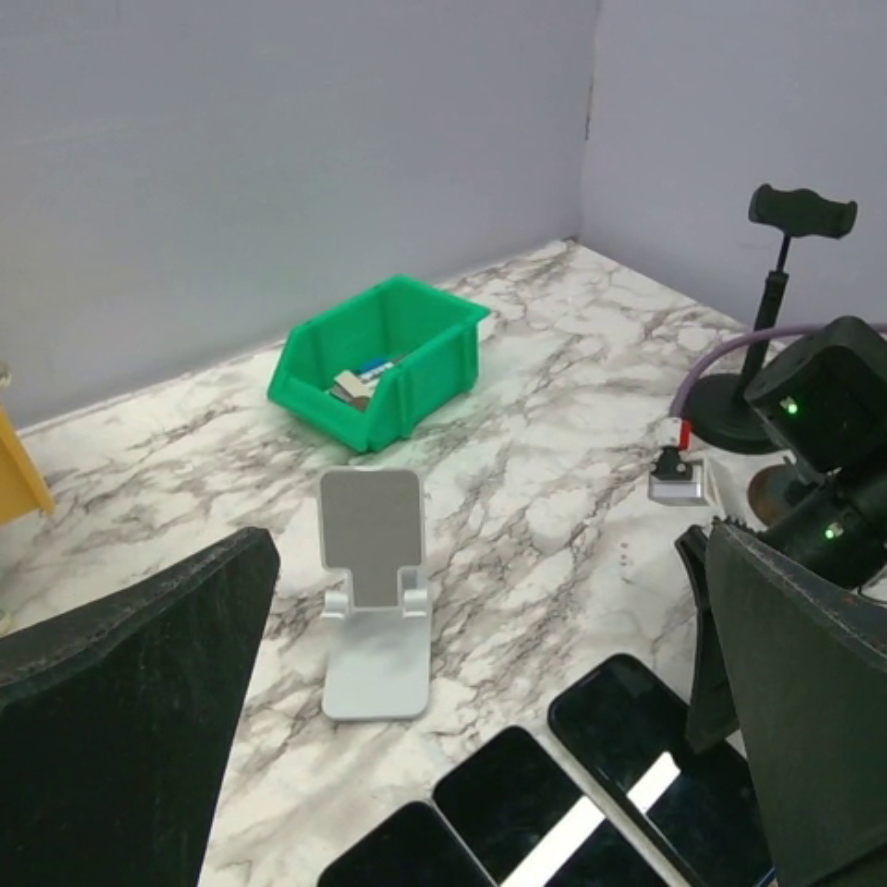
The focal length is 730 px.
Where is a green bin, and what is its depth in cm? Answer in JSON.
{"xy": [403, 318], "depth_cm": 73.3}
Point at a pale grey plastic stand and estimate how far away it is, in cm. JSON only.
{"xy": [372, 507], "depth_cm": 44.7}
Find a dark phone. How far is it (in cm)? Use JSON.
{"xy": [413, 850], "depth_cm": 38.3}
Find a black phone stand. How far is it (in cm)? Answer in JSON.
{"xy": [716, 411], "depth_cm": 69.1}
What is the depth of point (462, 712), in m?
0.457
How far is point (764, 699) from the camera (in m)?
0.115
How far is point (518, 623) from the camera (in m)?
0.510
